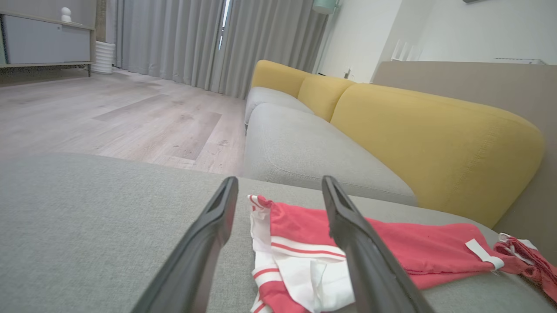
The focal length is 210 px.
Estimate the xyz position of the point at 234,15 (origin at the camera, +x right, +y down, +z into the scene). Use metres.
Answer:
(-0.634, -2.184, 3.041)

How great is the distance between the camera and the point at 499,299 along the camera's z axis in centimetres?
27.3

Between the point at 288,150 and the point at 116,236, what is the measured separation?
0.54 m

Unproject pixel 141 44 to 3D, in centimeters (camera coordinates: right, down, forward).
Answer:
(-199.0, -176.6, 302.4)

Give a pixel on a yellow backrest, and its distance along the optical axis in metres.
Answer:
(435, 143), 0.745 metres

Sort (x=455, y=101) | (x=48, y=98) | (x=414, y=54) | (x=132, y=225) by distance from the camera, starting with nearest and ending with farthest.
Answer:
(x=132, y=225), (x=455, y=101), (x=48, y=98), (x=414, y=54)

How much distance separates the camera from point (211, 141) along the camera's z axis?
150.9 cm

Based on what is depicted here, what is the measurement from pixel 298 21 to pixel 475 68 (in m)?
2.87

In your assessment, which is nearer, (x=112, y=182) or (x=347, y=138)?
(x=112, y=182)

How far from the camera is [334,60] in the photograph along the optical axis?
265.6 centimetres

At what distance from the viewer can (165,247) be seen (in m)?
0.22

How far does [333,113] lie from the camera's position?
5.392ft

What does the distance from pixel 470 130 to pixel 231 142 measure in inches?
53.15

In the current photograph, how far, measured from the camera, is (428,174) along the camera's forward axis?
74.1 centimetres

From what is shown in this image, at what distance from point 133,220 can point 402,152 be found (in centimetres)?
94.3

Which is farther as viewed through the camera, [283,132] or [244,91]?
[244,91]

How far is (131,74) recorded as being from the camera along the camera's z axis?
9.438 feet

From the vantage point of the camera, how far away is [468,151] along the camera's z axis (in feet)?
2.10
